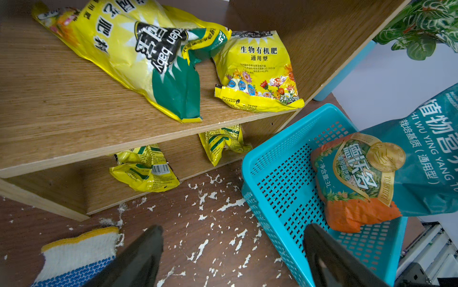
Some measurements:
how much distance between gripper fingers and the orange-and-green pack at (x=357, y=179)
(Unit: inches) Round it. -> about 13 inches
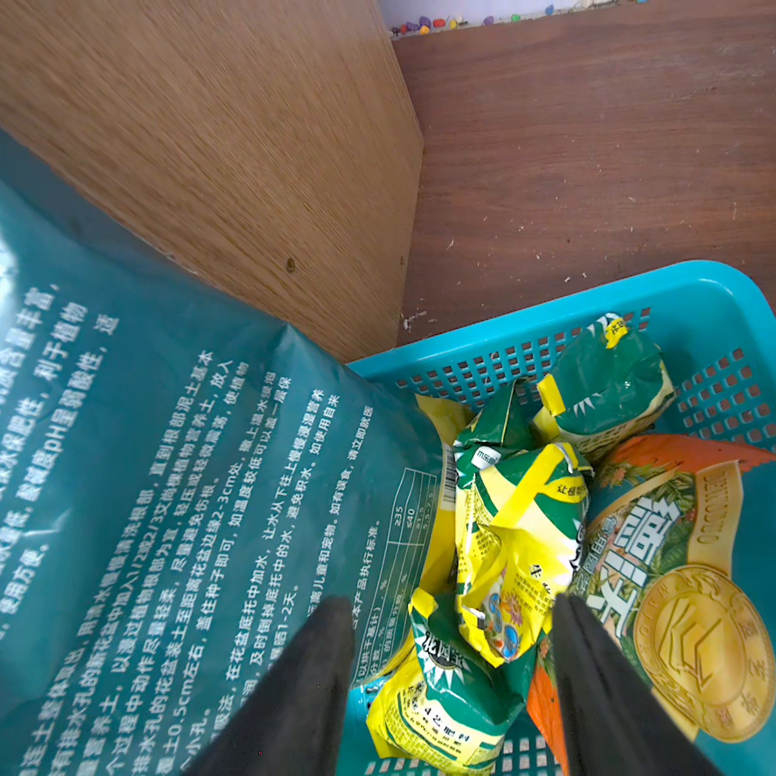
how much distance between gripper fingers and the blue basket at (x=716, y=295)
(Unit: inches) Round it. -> about 9 inches
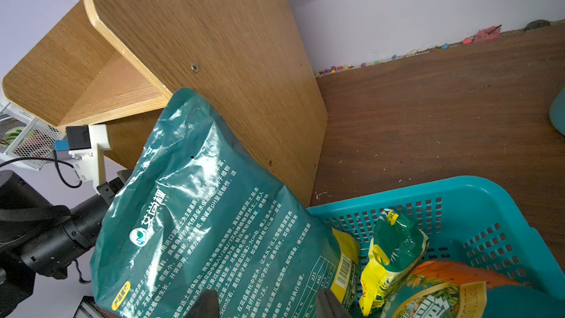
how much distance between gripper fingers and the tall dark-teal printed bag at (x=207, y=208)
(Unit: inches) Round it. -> about 5 inches
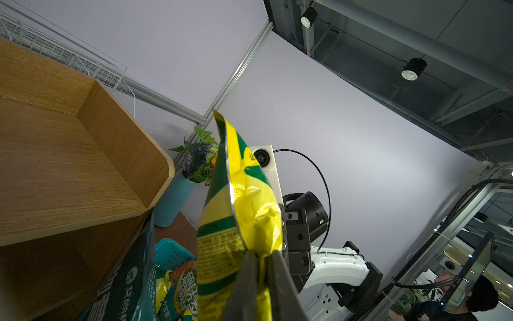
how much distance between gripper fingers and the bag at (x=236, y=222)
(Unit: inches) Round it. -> about 1 inch
